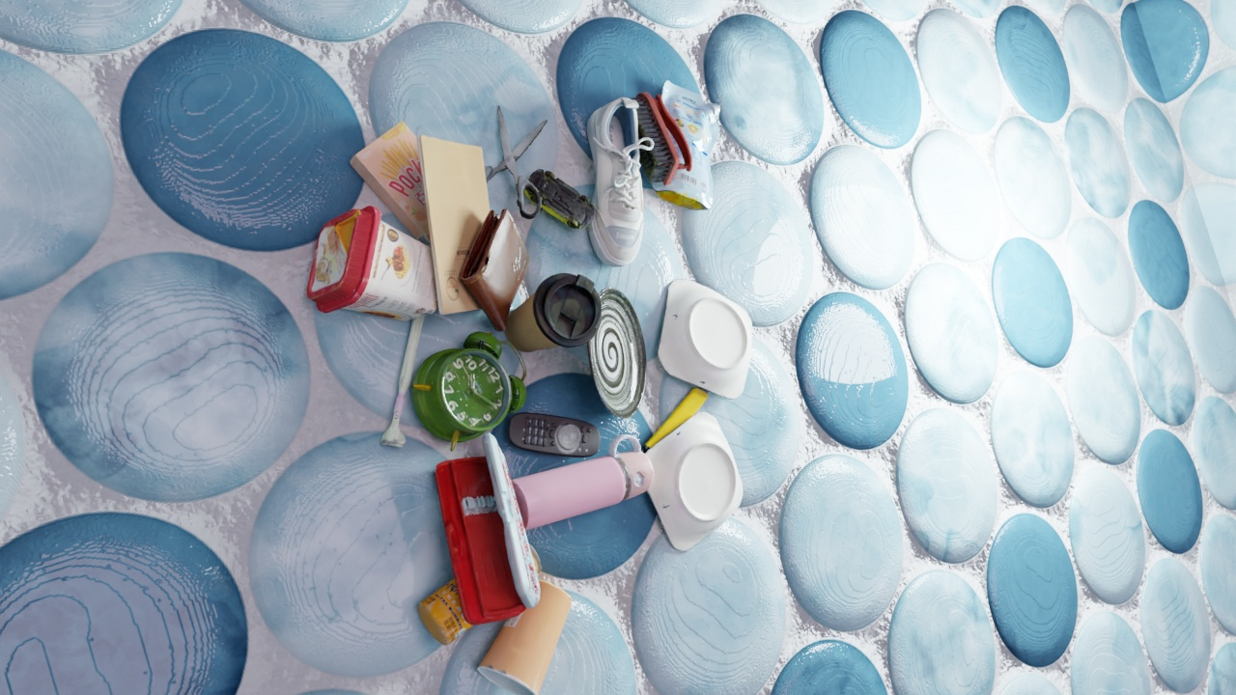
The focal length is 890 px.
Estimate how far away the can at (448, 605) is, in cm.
105.0
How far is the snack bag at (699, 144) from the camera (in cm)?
136.5
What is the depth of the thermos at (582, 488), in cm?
114.1
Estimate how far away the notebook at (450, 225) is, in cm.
108.7
